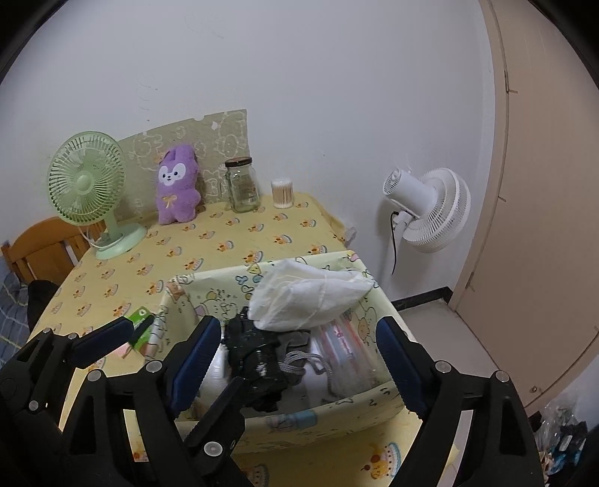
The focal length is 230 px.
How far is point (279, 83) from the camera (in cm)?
52.0
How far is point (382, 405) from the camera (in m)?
0.114
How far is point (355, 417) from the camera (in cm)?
11.5
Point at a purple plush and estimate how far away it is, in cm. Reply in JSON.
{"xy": [178, 196], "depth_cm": 54.1}
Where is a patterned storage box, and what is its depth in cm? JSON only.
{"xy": [219, 293], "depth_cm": 22.5}
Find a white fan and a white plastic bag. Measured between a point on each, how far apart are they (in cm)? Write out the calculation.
White fan: at (433, 202), depth: about 59.0 cm
White plastic bag: at (296, 296), depth: about 15.9 cm
Difference across the image: about 45.0 cm
Depth difference = 59.0 - 15.9 = 43.1 cm
Distance = sqrt(difference across the image^2 + depth difference^2) = sqrt(45.0^2 + 43.1^2) = 62.3 cm
